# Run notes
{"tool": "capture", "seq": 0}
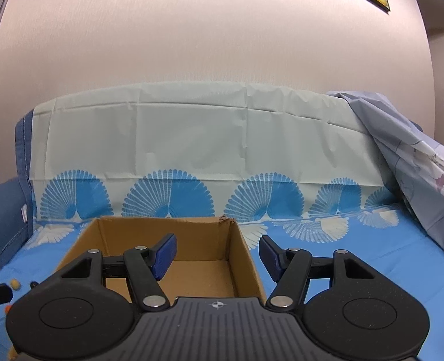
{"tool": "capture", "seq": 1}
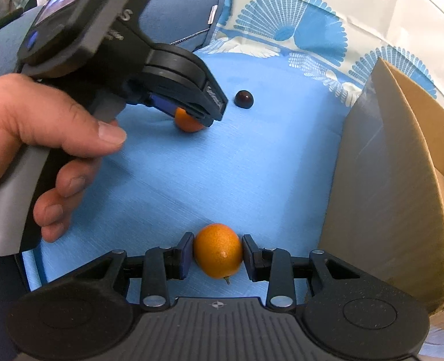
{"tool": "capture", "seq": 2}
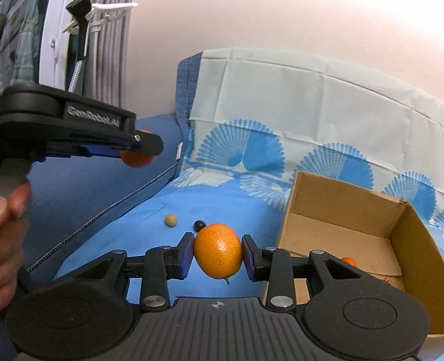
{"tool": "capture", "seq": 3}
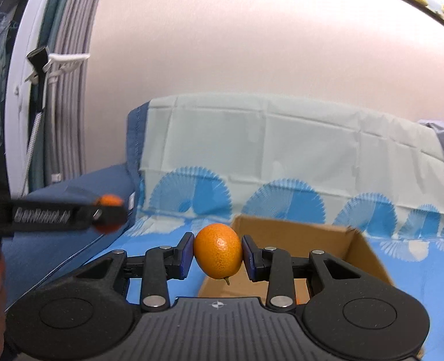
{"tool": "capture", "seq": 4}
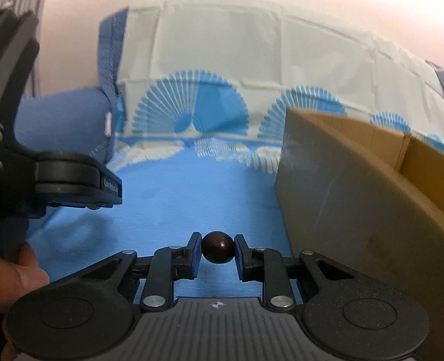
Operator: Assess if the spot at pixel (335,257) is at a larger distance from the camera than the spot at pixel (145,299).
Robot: yes
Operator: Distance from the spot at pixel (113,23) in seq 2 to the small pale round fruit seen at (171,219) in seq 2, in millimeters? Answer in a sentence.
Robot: The direct distance between the small pale round fruit seen at (171,219) in seq 2 and the spot at pixel (113,23) in seq 2 works out to 944 mm.
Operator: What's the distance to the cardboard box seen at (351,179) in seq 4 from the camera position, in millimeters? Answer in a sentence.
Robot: The z-distance from the camera to the cardboard box seen at (351,179) in seq 4 is 130 mm.
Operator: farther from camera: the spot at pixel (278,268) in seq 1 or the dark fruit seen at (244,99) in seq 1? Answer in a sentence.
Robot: Of the pair the spot at pixel (278,268) in seq 1 and the dark fruit seen at (244,99) in seq 1, the one farther out is the dark fruit seen at (244,99) in seq 1.
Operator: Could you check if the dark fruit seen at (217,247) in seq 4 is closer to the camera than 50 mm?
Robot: no
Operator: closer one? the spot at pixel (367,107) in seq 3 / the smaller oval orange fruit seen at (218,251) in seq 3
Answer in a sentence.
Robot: Comparing the spot at pixel (367,107) in seq 3 with the smaller oval orange fruit seen at (218,251) in seq 3, the nearer to the camera is the smaller oval orange fruit seen at (218,251) in seq 3.
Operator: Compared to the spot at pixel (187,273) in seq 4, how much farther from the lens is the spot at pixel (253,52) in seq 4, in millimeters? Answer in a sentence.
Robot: The depth of the spot at pixel (253,52) in seq 4 exceeds that of the spot at pixel (187,273) in seq 4 by 362 mm.
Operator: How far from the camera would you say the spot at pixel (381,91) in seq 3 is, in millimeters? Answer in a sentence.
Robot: The camera sees the spot at pixel (381,91) in seq 3 at a depth of 674 mm.
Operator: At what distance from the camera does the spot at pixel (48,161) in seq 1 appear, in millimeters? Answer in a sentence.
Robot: From where the picture was taken, the spot at pixel (48,161) in seq 1 is about 85 mm away.
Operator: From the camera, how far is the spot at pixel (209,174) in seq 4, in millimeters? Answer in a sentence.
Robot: The distance between the camera and the spot at pixel (209,174) in seq 4 comes out to 366 mm.
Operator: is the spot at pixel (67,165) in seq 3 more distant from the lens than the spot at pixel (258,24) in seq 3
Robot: yes
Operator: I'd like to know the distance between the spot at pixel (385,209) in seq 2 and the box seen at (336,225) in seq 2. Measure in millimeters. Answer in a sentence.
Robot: distance from the spot at pixel (385,209) in seq 2 to the box seen at (336,225) in seq 2 is roughly 122 mm
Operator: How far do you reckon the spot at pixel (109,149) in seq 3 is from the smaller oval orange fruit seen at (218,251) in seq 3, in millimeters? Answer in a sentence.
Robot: Taking depth into account, the spot at pixel (109,149) in seq 3 and the smaller oval orange fruit seen at (218,251) in seq 3 are 1010 mm apart.
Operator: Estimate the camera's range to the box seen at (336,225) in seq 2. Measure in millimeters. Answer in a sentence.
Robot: The z-distance from the camera to the box seen at (336,225) in seq 2 is 433 mm.
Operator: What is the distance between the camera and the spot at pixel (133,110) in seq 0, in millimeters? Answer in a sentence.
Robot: The camera is separated from the spot at pixel (133,110) in seq 0 by 567 mm.
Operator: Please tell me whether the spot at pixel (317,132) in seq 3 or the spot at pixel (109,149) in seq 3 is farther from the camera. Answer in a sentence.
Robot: Checking the spot at pixel (317,132) in seq 3 against the spot at pixel (109,149) in seq 3, the farther from the camera turns out to be the spot at pixel (109,149) in seq 3.
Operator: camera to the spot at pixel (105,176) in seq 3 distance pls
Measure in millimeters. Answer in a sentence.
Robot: Looking through the camera, the spot at pixel (105,176) in seq 3 is about 607 mm away.
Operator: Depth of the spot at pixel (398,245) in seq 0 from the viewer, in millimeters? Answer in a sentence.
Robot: The spot at pixel (398,245) in seq 0 appears at a camera distance of 478 mm.
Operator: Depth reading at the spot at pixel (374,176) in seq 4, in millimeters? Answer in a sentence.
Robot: Measured from the camera, the spot at pixel (374,176) in seq 4 is 103 mm away.
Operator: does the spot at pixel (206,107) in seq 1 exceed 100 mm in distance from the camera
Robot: yes
